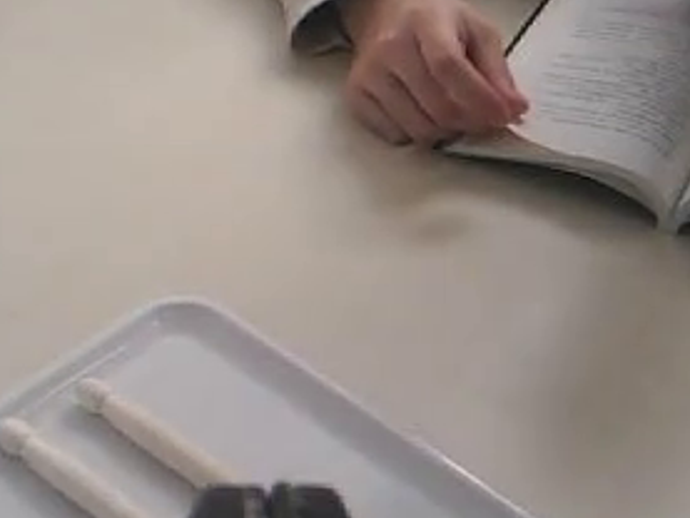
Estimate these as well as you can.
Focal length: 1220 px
closer one? pixel column 305, row 56 / pixel column 135, row 347
Pixel column 135, row 347
Give the 3D distance separating pixel column 103, row 437 and pixel column 402, row 225. Answer in cm. Roughly is fine. Spell it out.
Twenty-two centimetres
Report the depth value at pixel column 103, row 437. Answer in cm. Roughly is fine. Spell it out.
Fifty-four centimetres
the depth at pixel column 51, row 349? Answer in cm. Roughly is fine. Spell it out.
Fifty-eight centimetres
More than 30 centimetres between the camera and pixel column 658, row 452? Answer yes or no.
Yes
Tell me if pixel column 564, row 511 is nearer to the camera than 32 centimetres. Answer yes or no.
No
